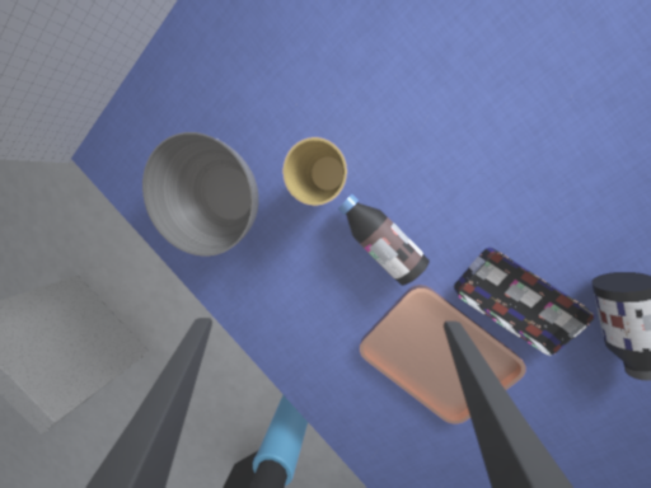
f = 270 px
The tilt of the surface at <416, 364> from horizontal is 0°.
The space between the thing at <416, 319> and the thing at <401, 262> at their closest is 27 mm.
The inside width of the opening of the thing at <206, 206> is 165 mm.
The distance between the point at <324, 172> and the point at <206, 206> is 215 mm.
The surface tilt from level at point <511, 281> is 0°.
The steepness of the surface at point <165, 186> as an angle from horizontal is 69°.
